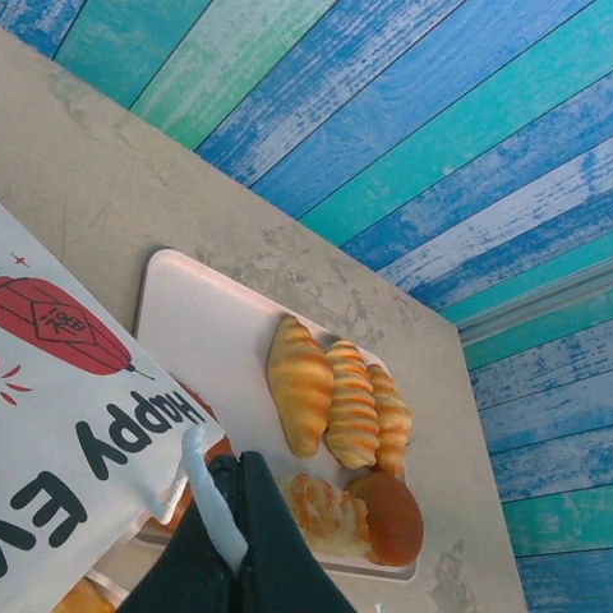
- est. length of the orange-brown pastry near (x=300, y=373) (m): 0.13
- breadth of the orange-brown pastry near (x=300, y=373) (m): 0.07
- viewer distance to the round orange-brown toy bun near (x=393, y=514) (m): 0.50
